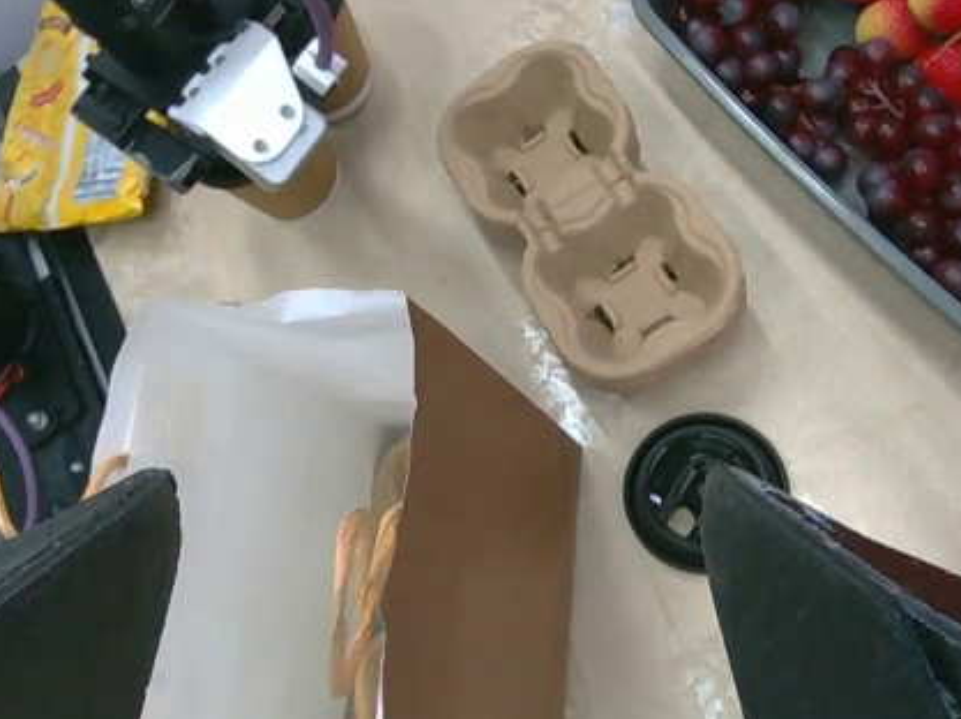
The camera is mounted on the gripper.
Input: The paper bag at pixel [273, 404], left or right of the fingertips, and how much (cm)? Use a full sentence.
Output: Compared with the fingertips, the paper bag sits off to the side by 7.9 cm to the left.
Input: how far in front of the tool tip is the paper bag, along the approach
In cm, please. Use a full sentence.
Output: Along the tool axis, the paper bag sits beyond the tool tip by 17.6 cm.
